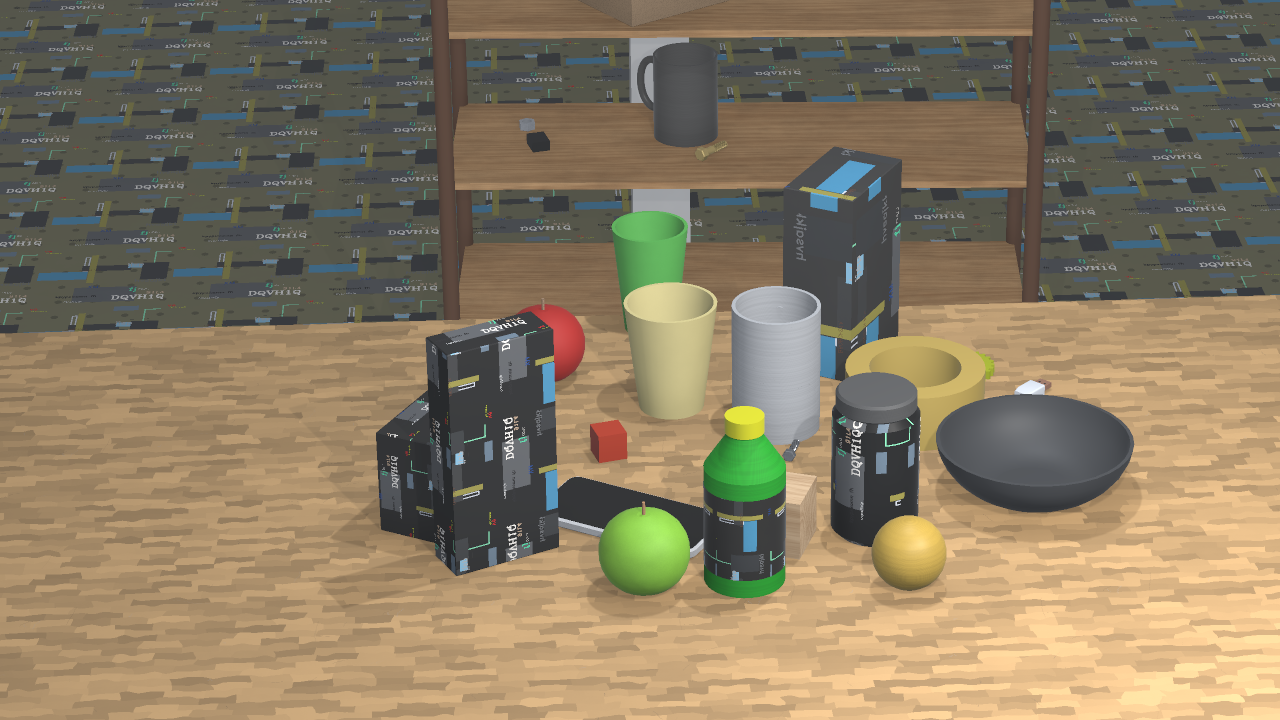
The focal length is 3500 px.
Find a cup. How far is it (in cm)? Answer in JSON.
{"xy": [670, 346], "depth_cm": 287.1}
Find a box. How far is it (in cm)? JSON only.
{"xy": [846, 248], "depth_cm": 291.2}
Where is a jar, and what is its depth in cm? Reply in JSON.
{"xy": [874, 454], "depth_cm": 267.2}
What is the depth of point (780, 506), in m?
2.630
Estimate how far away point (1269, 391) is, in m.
2.942
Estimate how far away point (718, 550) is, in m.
2.638
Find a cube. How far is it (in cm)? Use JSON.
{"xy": [608, 441], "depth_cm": 283.8}
